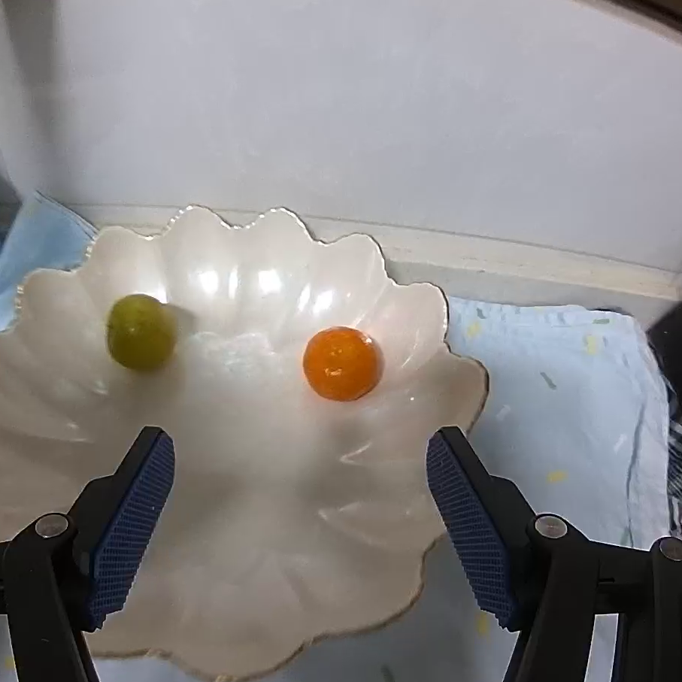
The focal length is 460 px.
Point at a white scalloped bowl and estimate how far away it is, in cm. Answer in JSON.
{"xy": [219, 602], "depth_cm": 17.7}
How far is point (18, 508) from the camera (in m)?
0.184
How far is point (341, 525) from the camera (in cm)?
21.6
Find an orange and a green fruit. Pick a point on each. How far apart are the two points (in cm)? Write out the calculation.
Orange: pixel (341, 364), depth ≈ 26.1 cm
Green fruit: pixel (140, 331), depth ≈ 26.4 cm
Difference across the image ≈ 11.9 cm
Depth difference = 26.4 − 26.1 = 0.3 cm
Total distance = √(difference across the image² + depth difference²) = √(11.9² + 0.3²) = 11.9 cm
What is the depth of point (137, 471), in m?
0.092
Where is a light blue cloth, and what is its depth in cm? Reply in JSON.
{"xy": [558, 413], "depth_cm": 26.9}
